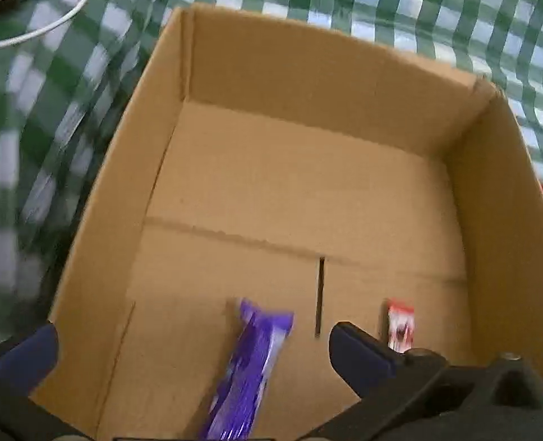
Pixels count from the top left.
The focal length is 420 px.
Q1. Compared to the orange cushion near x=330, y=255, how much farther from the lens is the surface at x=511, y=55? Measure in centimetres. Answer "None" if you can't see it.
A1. None

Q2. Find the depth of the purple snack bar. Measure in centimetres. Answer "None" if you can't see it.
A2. 23 cm

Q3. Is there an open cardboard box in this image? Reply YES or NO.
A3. YES

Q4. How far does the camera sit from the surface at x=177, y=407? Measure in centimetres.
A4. 23 cm

